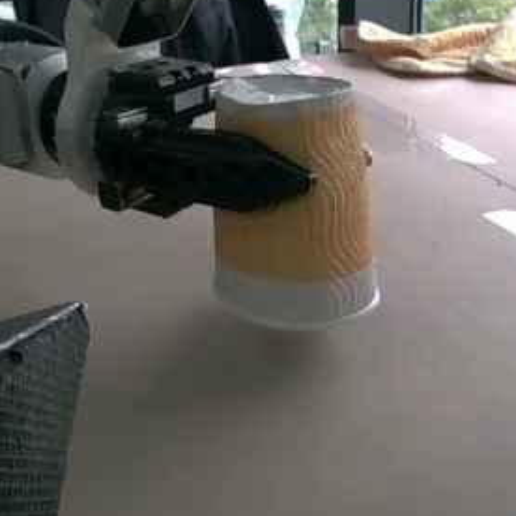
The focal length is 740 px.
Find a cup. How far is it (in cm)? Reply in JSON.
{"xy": [294, 268], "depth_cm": 28.4}
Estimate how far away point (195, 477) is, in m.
0.24
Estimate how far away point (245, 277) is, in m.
0.29
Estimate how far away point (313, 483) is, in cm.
23.6
